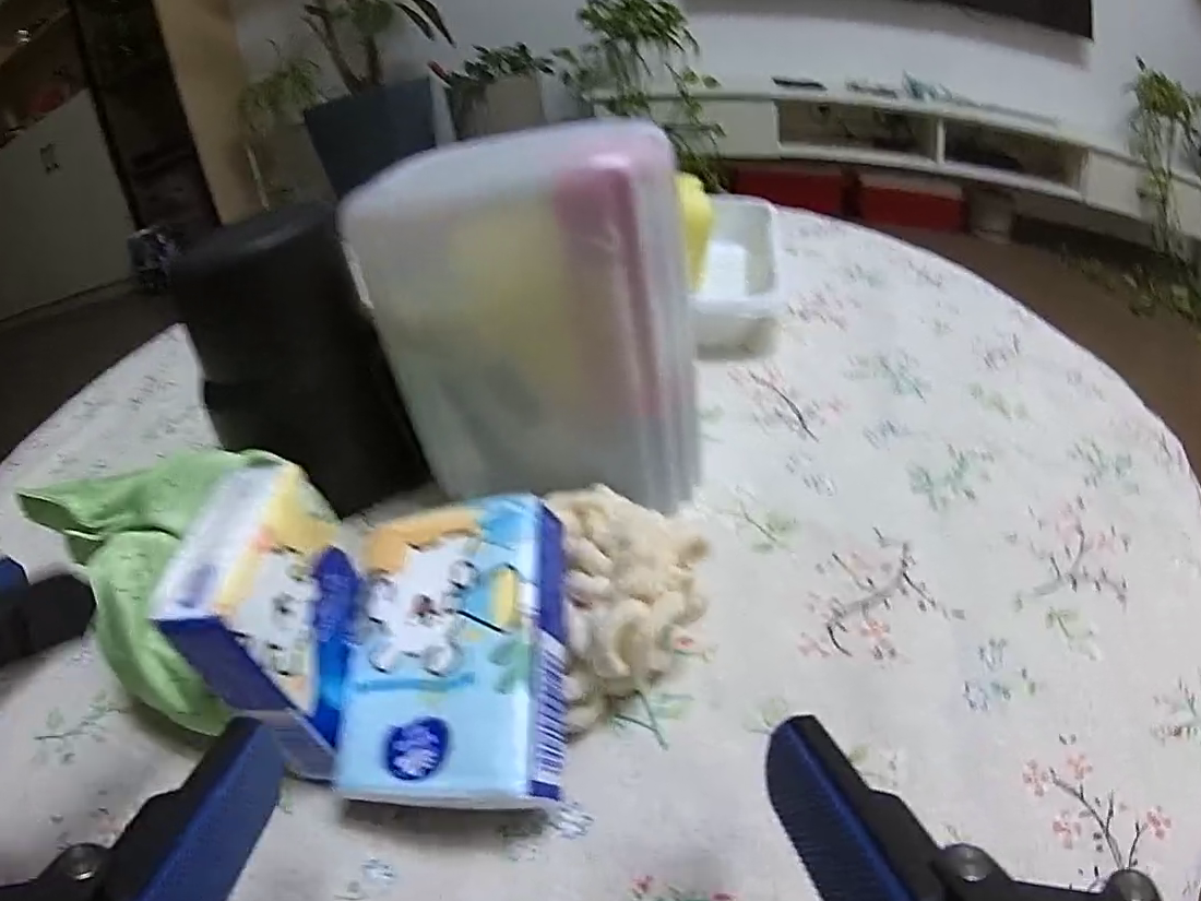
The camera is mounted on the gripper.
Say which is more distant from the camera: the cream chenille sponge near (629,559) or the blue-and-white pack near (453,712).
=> the cream chenille sponge
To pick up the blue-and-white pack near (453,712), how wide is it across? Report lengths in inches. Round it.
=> 2 in
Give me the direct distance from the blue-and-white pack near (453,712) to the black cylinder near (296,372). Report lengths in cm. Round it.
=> 14 cm
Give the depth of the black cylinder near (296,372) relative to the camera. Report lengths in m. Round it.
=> 0.22 m
